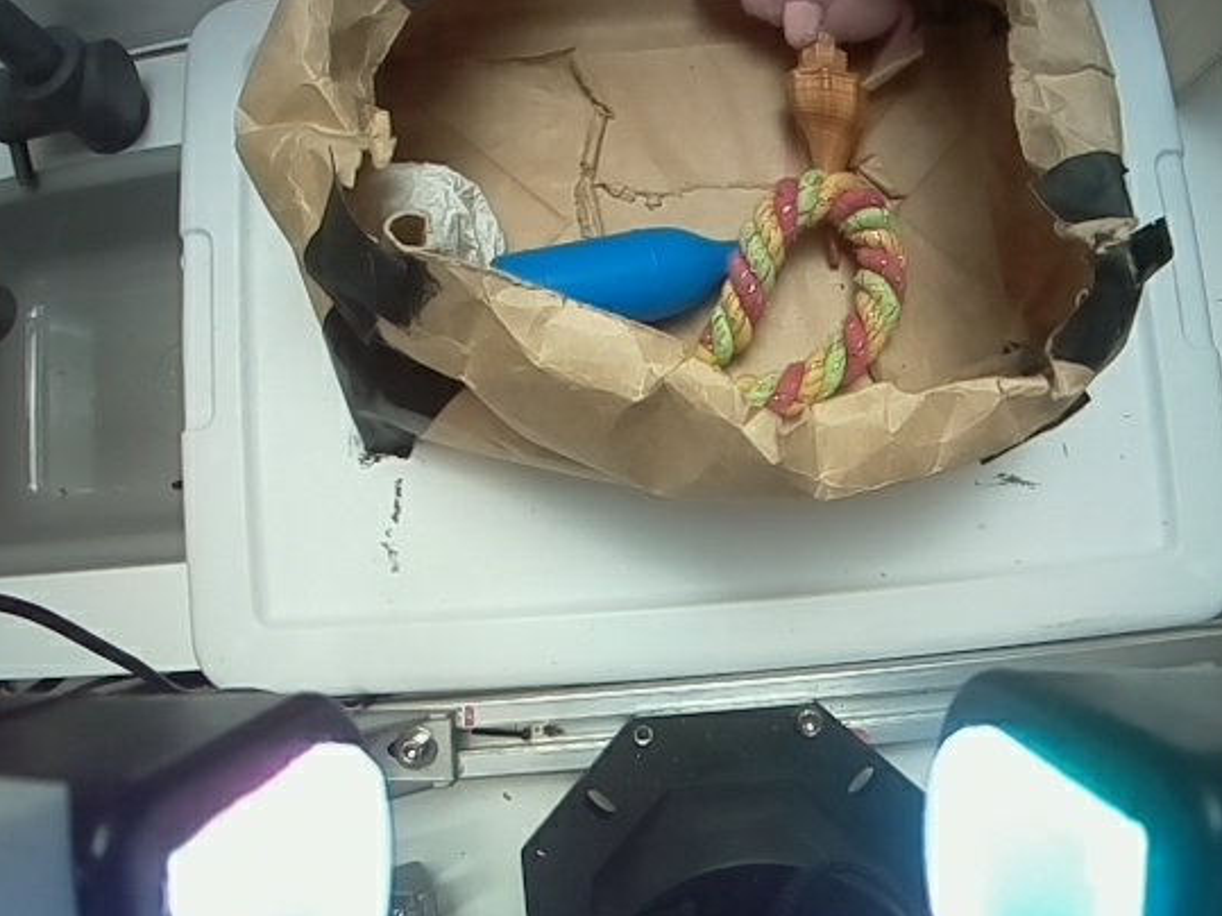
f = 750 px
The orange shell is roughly 2.7 centimeters across.
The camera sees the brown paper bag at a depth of 18.5 centimeters.
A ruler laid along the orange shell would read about 4.7 centimeters.
